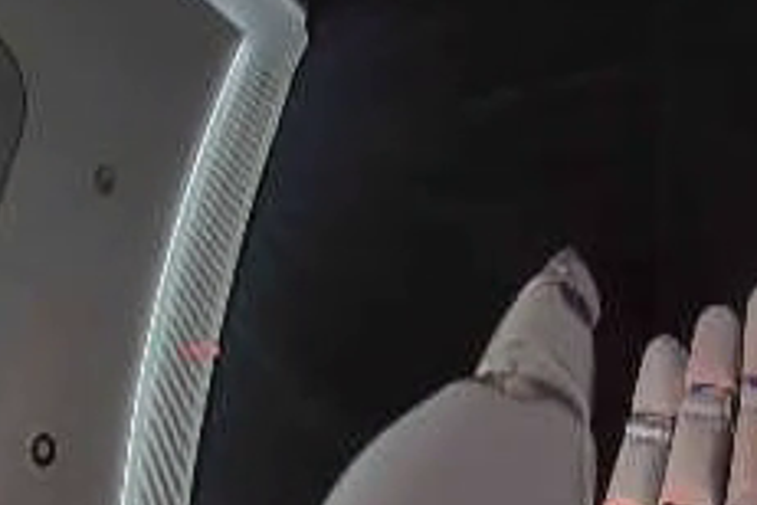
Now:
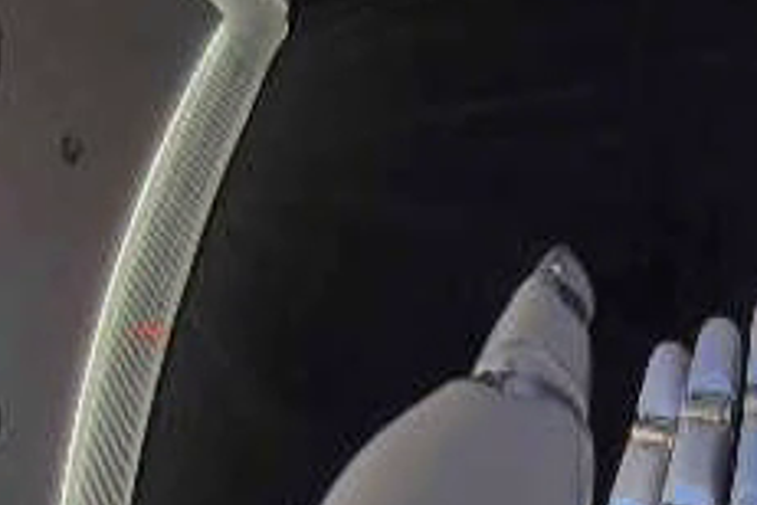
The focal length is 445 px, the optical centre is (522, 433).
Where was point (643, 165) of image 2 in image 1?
[674, 147]
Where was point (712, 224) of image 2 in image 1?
[745, 201]
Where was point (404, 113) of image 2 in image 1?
[432, 113]
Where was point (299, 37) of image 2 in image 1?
[319, 46]
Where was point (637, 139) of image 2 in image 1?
[666, 121]
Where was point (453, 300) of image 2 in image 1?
[496, 295]
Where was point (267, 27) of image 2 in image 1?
[287, 39]
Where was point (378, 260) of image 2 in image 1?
[418, 262]
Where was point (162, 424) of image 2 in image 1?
[211, 438]
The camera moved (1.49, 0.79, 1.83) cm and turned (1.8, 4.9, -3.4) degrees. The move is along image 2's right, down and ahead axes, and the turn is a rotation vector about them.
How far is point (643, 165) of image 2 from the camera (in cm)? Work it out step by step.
Same point in image 1: (674, 147)
Lens distortion: too large to triangulate
Depth by eye ≈ 61.2 cm
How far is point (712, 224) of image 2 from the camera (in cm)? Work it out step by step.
Same point in image 1: (745, 201)
Lens distortion: too large to triangulate
Depth by eye ≈ 55.7 cm
